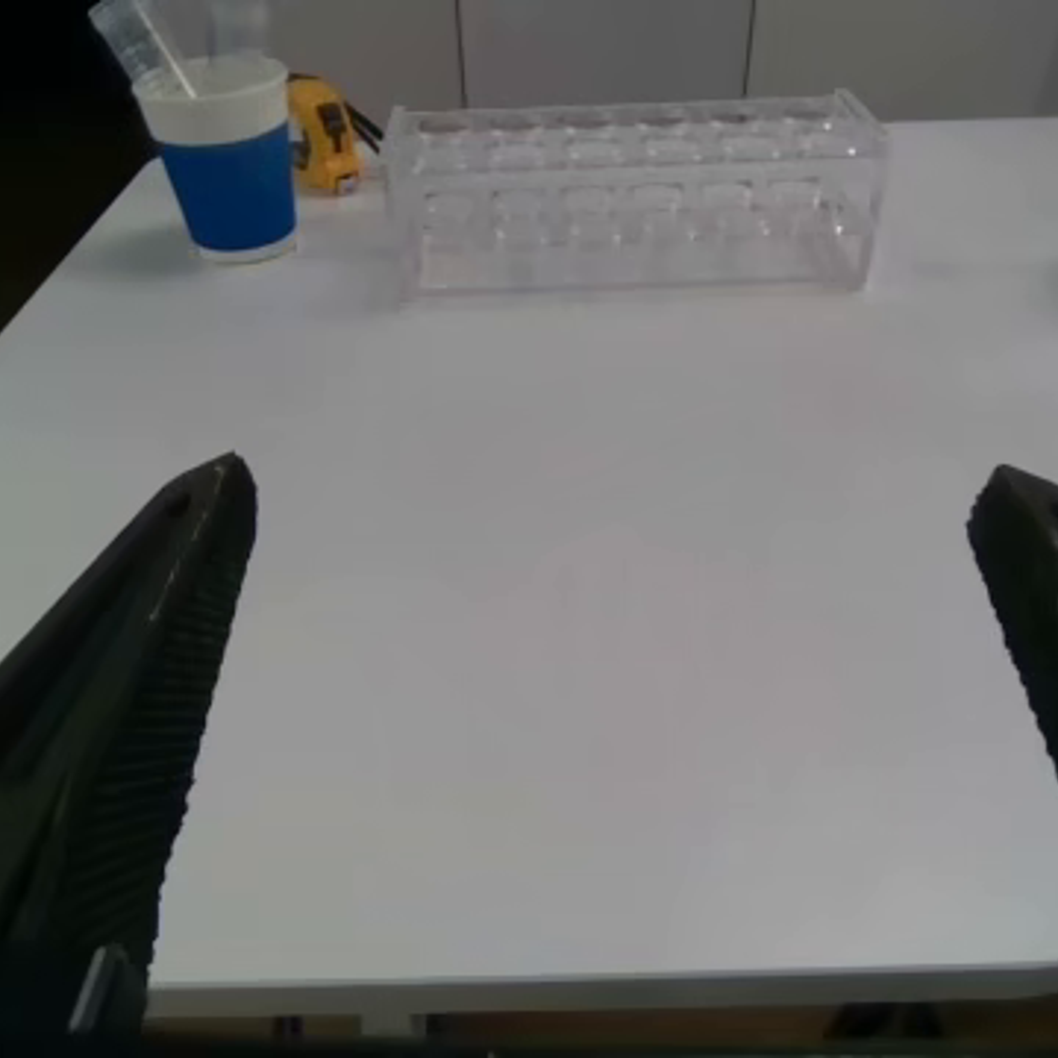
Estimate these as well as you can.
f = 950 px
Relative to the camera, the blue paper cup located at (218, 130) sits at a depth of 47.4 centimetres.
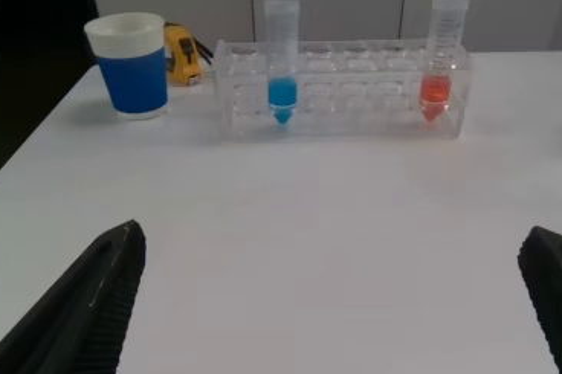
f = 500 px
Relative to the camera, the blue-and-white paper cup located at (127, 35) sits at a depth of 46.4 centimetres.
